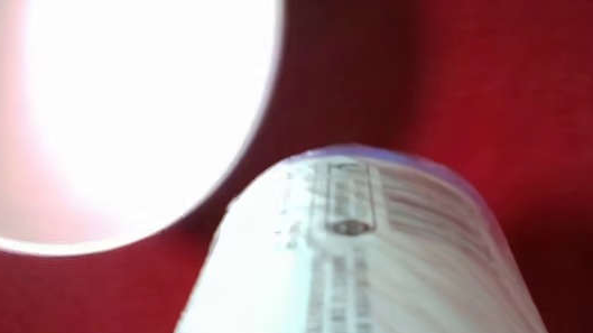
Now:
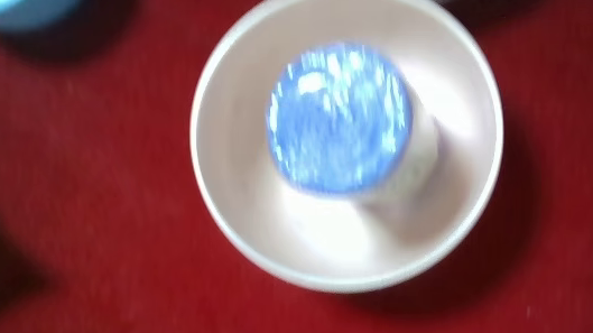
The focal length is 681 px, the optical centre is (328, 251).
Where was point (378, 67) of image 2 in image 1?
out of view
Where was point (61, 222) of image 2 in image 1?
out of view
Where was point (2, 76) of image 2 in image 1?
out of view
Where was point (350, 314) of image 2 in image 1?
[189, 251]
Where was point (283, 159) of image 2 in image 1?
out of view
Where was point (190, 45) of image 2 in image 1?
out of view
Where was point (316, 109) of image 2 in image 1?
out of view
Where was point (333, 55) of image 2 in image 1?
out of view
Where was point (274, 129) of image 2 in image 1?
out of view
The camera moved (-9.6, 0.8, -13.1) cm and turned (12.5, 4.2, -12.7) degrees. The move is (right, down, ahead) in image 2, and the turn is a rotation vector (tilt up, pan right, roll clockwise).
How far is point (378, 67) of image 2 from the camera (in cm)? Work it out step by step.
In image 1: out of view, so can't triangulate
Estimated depth: about 26.9 cm
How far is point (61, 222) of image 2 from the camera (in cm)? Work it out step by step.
In image 1: out of view, so can't triangulate
Estimated depth: about 42.4 cm
